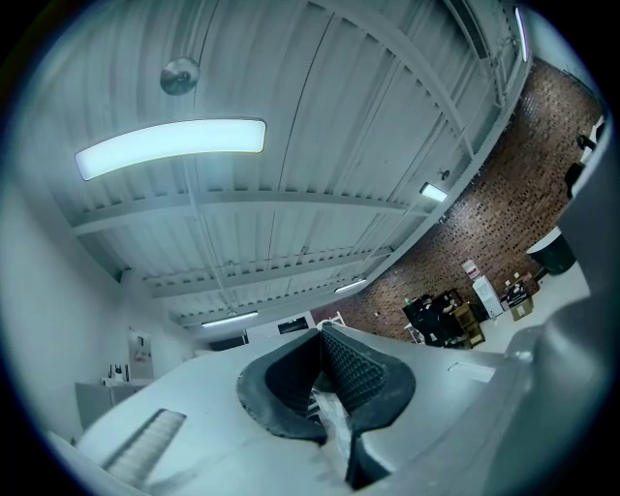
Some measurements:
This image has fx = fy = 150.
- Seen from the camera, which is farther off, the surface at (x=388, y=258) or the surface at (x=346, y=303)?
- the surface at (x=346, y=303)
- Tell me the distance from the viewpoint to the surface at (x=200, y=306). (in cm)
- 259 cm
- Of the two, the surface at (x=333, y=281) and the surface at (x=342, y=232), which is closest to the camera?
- the surface at (x=342, y=232)
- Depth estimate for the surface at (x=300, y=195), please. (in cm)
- 146 cm
